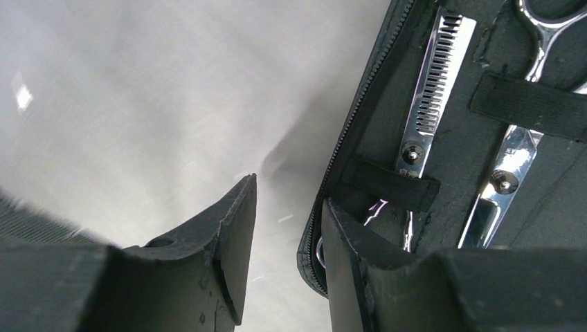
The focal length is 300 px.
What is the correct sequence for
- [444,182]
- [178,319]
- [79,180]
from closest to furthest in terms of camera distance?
[178,319] → [444,182] → [79,180]

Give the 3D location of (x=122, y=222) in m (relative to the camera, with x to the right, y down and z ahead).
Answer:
(-0.121, 0.039, 0.209)

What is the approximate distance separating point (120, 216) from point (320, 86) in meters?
0.168

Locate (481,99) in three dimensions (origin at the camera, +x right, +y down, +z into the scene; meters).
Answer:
(0.073, -0.027, 0.116)

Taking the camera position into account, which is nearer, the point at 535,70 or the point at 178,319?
the point at 178,319

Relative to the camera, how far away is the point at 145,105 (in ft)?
0.562

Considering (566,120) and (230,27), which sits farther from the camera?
(230,27)

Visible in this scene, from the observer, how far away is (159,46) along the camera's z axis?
0.157 meters

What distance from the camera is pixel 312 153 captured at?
15.0cm

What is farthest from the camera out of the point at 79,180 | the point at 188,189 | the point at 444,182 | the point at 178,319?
the point at 79,180

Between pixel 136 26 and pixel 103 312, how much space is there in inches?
6.58

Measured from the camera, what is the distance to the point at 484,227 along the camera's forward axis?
130 mm

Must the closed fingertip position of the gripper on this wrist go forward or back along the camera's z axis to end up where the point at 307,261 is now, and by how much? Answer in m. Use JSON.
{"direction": "forward", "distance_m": 0.021}

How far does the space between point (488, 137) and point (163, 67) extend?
6.27 inches

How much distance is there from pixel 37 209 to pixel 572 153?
1.108ft

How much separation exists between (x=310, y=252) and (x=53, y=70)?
0.192 m

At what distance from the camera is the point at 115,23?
0.160 meters

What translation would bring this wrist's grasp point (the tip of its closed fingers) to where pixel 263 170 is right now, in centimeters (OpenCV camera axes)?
(-1.4, -1.5, 1.2)

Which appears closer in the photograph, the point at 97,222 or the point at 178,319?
the point at 178,319

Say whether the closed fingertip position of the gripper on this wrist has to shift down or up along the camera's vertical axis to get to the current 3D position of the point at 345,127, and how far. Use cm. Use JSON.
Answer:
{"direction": "up", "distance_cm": 3.5}

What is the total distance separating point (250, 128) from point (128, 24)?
0.086 m

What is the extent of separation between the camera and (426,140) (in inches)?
4.95

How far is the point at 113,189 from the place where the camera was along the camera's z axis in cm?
20.1

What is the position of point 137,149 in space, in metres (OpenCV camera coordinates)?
(-0.097, -0.011, 0.184)

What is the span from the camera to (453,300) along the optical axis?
0.031 meters

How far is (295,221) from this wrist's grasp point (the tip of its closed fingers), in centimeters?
2.1

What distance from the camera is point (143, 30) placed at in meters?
0.156
